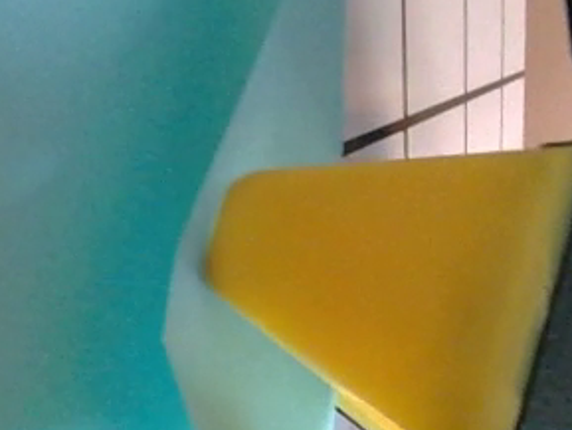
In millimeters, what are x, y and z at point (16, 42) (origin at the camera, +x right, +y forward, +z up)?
(-34, 95, 22)

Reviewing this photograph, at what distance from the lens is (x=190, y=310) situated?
12.1 centimetres

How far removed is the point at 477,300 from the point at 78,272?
56mm

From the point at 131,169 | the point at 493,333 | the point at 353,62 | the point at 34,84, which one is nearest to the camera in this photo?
the point at 493,333

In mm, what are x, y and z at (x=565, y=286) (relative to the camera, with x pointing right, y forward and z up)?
(27, 79, -7)

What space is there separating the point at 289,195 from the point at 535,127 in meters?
0.52

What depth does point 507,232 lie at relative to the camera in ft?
0.26

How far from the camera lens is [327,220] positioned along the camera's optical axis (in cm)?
9.0

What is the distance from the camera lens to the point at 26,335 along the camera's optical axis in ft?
0.32

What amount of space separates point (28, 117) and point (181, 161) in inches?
1.49

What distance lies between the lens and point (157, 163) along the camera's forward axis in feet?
0.41

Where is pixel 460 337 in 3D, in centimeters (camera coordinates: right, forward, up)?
(1.7, 7.8, -1.2)

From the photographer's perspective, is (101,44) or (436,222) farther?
(101,44)

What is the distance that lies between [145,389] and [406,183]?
6.1 centimetres

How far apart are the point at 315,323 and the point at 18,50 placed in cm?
5.0

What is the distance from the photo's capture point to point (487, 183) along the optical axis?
8.0cm

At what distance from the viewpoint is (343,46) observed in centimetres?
19.8

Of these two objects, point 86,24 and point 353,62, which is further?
point 353,62

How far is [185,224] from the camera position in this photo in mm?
132

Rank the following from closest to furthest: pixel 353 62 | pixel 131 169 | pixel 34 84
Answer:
pixel 34 84, pixel 131 169, pixel 353 62

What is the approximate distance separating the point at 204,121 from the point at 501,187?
7.1 cm

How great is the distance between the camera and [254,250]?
95mm
